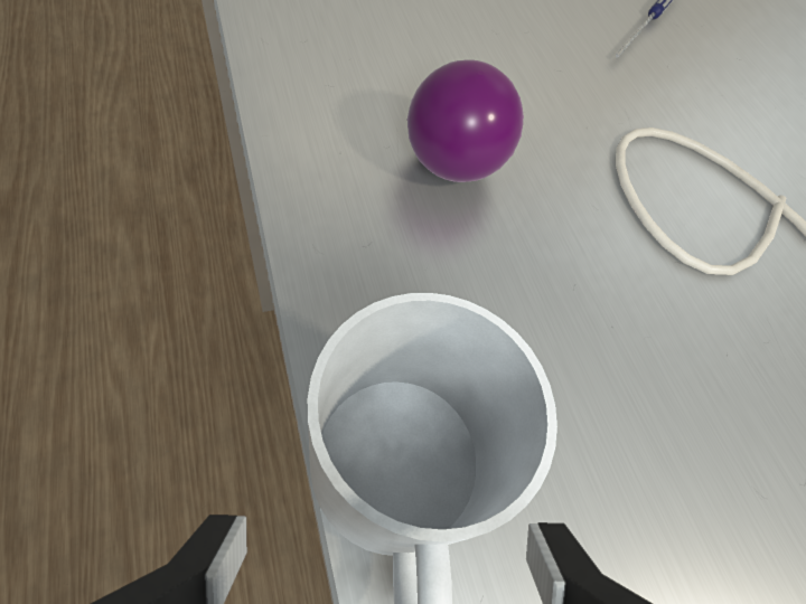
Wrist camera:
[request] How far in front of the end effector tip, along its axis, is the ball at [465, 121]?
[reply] 17.0 centimetres
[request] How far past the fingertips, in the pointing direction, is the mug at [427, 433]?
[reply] 11.5 centimetres
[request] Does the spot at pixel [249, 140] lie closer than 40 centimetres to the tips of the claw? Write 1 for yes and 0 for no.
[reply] 1
